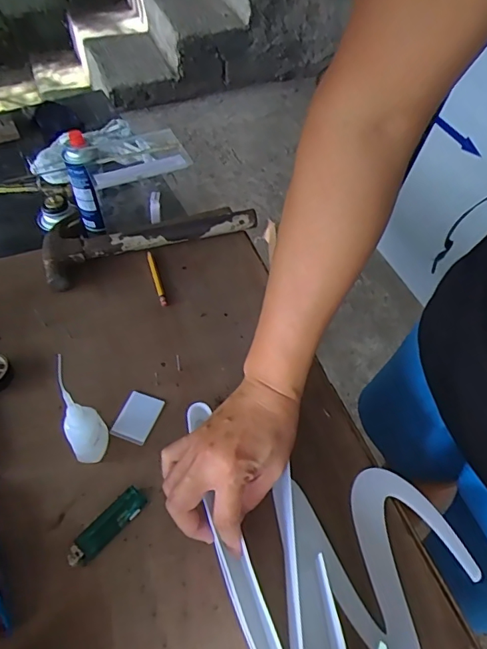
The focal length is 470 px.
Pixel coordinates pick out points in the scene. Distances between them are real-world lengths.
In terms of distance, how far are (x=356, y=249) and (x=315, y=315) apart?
6.4 cm

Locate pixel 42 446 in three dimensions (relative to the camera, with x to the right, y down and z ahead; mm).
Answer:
(-210, 128, 494)

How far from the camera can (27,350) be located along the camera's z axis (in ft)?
1.821

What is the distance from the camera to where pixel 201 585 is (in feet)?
1.344

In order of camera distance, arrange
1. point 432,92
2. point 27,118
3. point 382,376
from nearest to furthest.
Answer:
point 432,92
point 382,376
point 27,118

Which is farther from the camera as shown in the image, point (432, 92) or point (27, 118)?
point (27, 118)

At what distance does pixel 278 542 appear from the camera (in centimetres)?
43.6

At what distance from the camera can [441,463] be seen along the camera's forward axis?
618 mm

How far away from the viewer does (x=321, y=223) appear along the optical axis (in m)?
0.364

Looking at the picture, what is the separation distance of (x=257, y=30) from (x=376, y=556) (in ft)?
8.447

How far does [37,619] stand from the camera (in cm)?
39.3

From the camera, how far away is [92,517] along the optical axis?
0.443 m

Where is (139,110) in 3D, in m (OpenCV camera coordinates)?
(-0.509, -1.048, 2.299)

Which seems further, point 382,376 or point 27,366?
point 382,376

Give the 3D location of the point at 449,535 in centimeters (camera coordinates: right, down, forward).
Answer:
(19.0, 19.5, 43.4)

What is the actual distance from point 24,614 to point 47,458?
140 millimetres

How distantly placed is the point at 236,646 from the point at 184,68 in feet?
8.070

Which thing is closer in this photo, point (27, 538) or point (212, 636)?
point (212, 636)

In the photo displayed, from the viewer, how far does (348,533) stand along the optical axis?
17.38 inches

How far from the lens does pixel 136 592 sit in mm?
407

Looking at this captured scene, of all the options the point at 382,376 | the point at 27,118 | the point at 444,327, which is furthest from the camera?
the point at 27,118

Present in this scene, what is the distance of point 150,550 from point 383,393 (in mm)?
421

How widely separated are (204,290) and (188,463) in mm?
274
